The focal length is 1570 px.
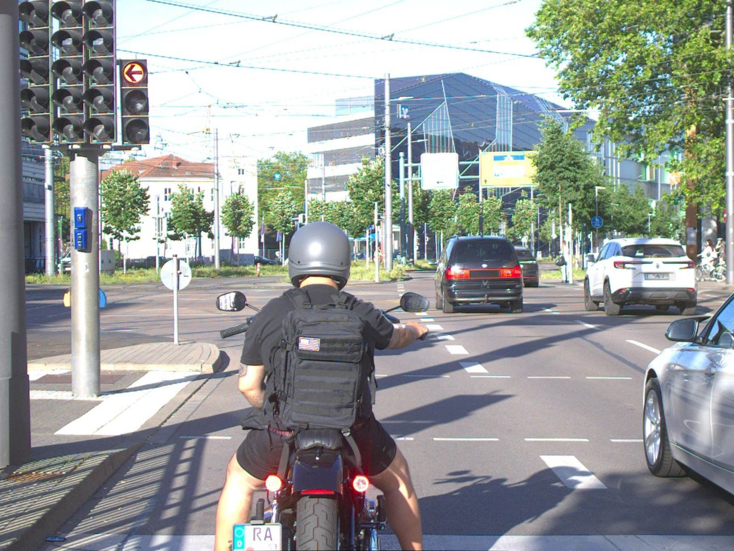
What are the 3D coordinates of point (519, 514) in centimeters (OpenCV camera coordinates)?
(88, 136, 902)

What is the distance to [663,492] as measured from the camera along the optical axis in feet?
32.3

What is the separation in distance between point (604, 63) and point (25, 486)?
59440 mm

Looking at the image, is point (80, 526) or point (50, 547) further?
point (80, 526)

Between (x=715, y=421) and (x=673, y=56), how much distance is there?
55301 mm

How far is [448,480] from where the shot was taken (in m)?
10.2

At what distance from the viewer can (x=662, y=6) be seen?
61774 mm

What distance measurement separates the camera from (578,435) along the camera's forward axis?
1268 cm

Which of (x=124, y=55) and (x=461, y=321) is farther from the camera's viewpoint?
(x=461, y=321)

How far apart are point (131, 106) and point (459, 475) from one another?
5942mm

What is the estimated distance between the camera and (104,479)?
966 centimetres

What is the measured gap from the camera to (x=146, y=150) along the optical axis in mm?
14895

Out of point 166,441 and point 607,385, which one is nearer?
point 166,441

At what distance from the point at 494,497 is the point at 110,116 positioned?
6.64 metres

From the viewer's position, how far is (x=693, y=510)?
928 cm

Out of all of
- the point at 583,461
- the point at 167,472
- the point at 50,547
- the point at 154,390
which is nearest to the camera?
the point at 50,547

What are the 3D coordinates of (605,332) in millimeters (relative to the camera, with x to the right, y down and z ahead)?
(4040, 950, 26639)

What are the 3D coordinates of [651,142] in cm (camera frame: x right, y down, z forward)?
(1274, -591, 7042)

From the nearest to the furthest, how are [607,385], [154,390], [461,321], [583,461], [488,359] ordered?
[583,461]
[154,390]
[607,385]
[488,359]
[461,321]

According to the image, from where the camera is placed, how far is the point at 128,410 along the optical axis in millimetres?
14073

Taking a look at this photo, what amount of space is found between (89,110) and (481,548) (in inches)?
315

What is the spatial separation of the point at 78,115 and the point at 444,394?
460cm

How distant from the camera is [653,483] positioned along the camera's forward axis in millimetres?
10179
